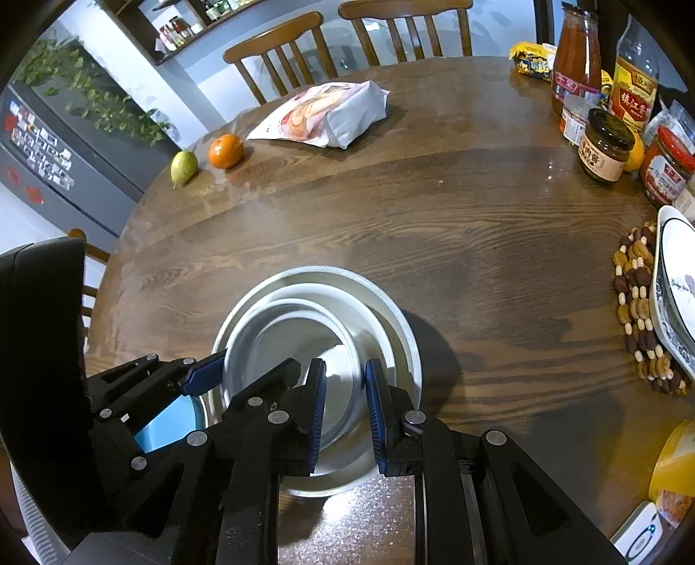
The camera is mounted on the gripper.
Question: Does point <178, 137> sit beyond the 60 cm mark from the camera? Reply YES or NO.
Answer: YES

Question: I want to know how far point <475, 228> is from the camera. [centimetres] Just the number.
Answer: 20.6

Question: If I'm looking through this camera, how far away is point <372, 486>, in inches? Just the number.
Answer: 6.3

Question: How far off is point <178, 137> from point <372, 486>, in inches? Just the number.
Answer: 65.4

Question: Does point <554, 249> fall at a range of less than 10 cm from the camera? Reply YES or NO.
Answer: NO

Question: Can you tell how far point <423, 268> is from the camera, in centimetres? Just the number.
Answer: 20.9

